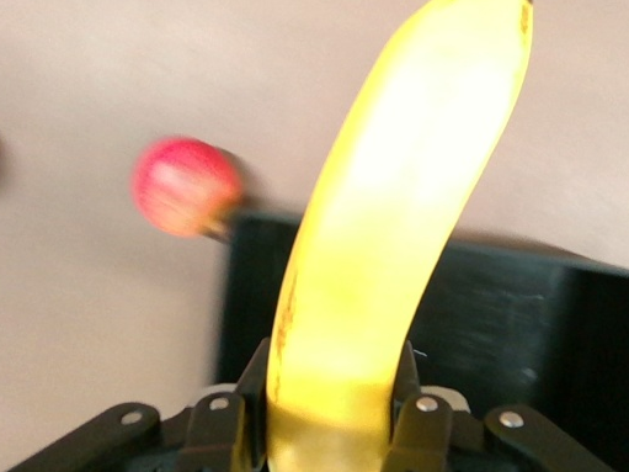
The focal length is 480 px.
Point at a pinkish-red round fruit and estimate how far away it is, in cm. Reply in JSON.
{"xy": [186, 189], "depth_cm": 35.7}
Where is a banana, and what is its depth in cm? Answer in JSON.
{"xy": [430, 112], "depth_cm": 10.8}
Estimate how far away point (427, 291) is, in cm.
42.4
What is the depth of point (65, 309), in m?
0.431
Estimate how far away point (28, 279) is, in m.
0.429
